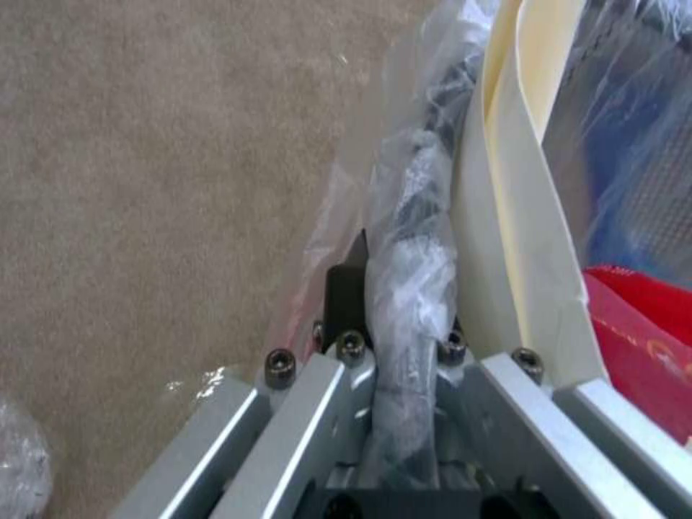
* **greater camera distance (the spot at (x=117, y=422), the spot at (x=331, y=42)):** The spot at (x=331, y=42).
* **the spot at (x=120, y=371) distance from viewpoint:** 383 mm.
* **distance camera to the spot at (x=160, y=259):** 437 mm.
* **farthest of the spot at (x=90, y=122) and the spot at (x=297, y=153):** The spot at (x=297, y=153).
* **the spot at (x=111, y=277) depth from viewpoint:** 407 mm.
